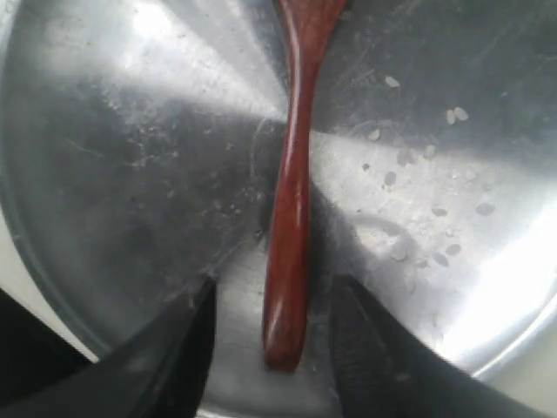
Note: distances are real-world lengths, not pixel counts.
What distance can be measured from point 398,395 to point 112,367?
0.151 ft

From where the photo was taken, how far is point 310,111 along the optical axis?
0.470ft

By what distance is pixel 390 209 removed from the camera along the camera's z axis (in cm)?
15.1

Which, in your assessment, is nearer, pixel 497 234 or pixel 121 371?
pixel 121 371

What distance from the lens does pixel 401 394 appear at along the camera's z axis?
0.216ft

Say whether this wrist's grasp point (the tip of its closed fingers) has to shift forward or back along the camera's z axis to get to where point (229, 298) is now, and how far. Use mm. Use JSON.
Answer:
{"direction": "forward", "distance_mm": 34}

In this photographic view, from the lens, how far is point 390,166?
15.1cm

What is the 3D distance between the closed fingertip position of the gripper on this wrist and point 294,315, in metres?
0.021

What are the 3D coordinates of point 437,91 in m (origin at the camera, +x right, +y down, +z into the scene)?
(0.055, -0.035, 0.149)

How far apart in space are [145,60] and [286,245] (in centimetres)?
8.2

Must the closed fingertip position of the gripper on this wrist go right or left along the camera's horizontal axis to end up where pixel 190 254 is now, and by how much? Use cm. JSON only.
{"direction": "left", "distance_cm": 3.1}

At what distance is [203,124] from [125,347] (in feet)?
0.296

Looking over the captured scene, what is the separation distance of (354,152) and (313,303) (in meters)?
0.055

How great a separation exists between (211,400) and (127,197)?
7.7 centimetres

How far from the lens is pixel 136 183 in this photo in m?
0.154

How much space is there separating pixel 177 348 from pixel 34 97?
0.118 metres

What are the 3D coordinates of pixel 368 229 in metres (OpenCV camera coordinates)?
(0.032, 0.014, 0.152)

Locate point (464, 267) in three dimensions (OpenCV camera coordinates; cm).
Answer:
(6.5, 2.6, 14.9)

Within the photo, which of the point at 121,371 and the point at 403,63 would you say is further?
the point at 403,63

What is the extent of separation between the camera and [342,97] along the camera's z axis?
0.151 m

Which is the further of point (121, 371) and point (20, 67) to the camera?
point (20, 67)

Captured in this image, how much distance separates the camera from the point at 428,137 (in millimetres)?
150

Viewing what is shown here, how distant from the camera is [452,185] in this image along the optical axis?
0.150 meters

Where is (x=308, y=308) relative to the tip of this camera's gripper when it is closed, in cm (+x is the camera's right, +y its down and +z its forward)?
(1.2, 1.0, 3.3)

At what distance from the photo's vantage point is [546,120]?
0.472 feet
